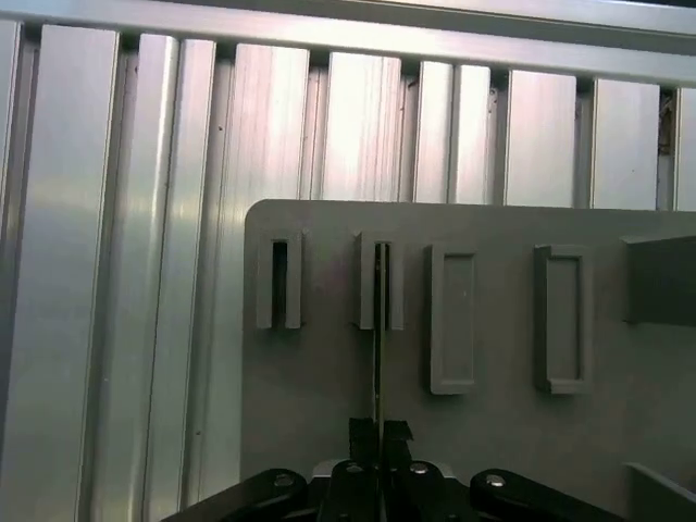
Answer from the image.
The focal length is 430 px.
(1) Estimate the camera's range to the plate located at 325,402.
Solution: 17.1 centimetres
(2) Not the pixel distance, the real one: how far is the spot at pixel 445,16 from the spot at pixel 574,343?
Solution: 15.0 centimetres
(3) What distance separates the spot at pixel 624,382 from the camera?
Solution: 18.0 centimetres
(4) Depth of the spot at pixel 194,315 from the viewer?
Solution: 17.8 centimetres
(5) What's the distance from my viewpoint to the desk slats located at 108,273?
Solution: 17.7 centimetres
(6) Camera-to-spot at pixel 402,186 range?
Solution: 18.6 centimetres
